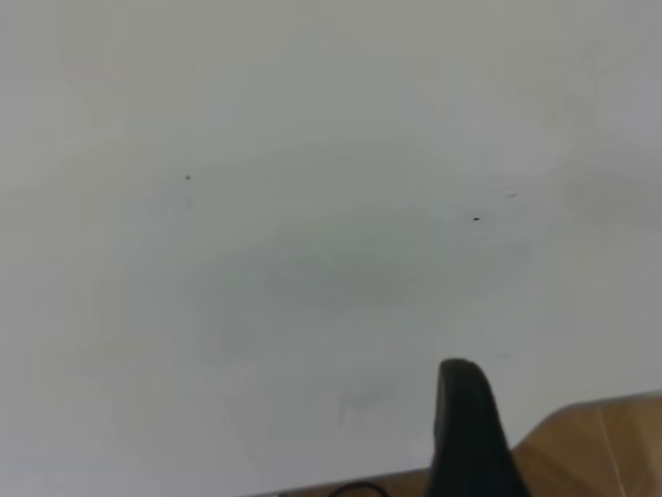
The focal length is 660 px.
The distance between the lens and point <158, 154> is 49.9 cm.
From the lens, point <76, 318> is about 45.1 cm away.
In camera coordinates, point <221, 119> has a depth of 50.7 cm.
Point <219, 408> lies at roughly 41.8 cm from the camera.
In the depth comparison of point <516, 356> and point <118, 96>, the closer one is point <516, 356>.
